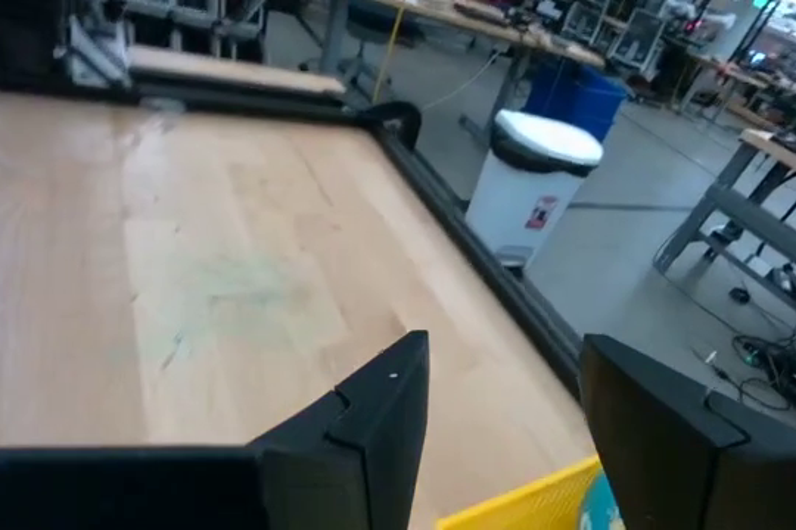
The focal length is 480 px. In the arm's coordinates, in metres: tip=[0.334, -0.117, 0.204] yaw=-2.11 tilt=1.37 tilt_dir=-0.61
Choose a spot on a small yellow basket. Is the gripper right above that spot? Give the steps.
Small yellow basket: at (540, 505)
Spot straight below the gripper: below the image
Error right in the image ≈ 0.093 m
Error up in the image ≈ 0.073 m
Image right, in the arm's axes = (cos(yaw), sin(yaw)) = (cos(-2.11), sin(-2.11)) = (-0.513, -0.858)
Image up, in the arm's axes = (-sin(yaw), cos(yaw)) = (0.858, -0.513)
Move = error right × image right + error up × image up = 0.093 × (-0.513, -0.858) + 0.073 × (0.858, -0.513) = (0.015, -0.117) m
Target = tip + move = (0.334, -0.117) + (0.015, -0.117) = (0.349, -0.234) m
Length of the move = √(0.015² + (-0.117)²) = 0.118 m
Lined up (within 0.02 m)? 0.118 ≥ 0.02, so no
